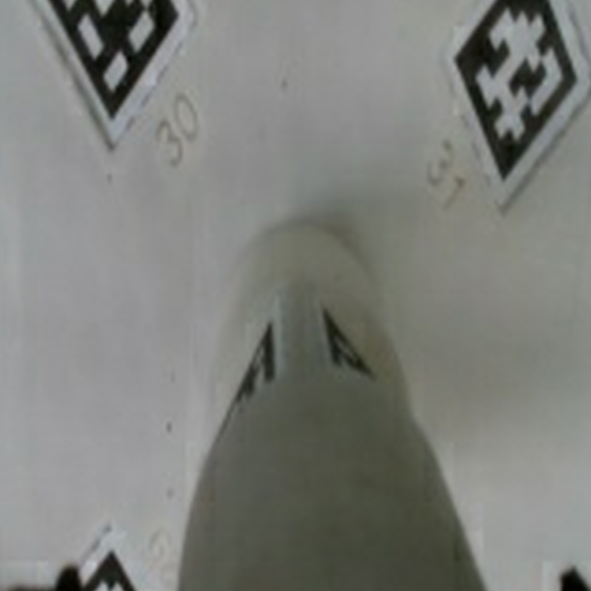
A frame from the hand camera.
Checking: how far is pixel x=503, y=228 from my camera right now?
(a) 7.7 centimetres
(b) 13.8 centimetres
b
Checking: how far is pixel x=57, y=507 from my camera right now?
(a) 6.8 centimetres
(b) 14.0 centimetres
b
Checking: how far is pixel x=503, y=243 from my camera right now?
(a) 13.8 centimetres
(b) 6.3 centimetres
a
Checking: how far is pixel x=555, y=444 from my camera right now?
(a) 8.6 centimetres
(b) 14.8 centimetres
b
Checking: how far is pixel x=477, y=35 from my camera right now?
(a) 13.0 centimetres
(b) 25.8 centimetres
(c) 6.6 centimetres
a
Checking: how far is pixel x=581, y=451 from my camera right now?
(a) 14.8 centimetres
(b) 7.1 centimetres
a
